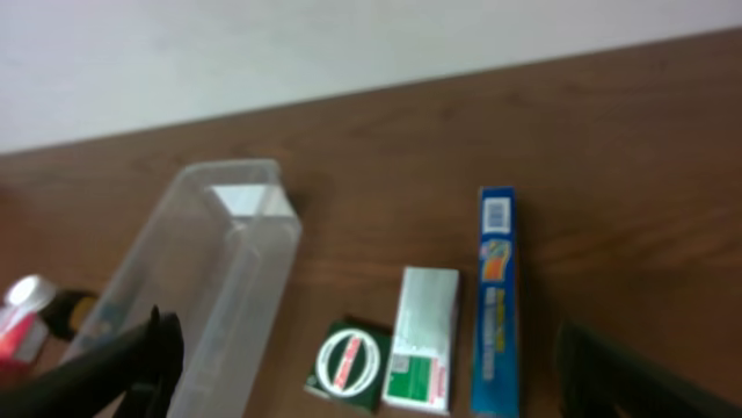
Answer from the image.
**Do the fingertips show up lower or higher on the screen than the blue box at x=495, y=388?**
Higher.

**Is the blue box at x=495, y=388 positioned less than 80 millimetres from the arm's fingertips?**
Nope.

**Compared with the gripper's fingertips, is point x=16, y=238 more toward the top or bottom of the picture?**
Top.

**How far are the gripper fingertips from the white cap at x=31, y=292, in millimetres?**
Approx. 414 millimetres.

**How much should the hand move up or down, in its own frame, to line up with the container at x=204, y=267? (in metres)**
Down by 0.184 metres.

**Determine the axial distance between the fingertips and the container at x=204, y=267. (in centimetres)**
Approx. 31.1 centimetres.

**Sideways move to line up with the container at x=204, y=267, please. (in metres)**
Left by 0.200 metres.

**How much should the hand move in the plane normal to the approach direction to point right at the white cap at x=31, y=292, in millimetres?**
Left by 321 millimetres, down by 149 millimetres.

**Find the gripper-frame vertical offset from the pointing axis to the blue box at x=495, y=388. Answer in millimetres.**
Down by 113 millimetres.

